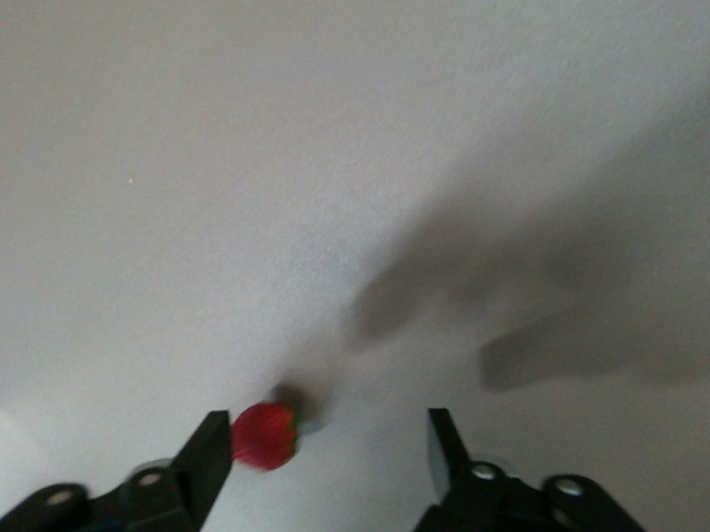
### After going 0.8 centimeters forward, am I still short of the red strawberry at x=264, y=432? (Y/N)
Y

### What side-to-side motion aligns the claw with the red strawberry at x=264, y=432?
1.1 inches left

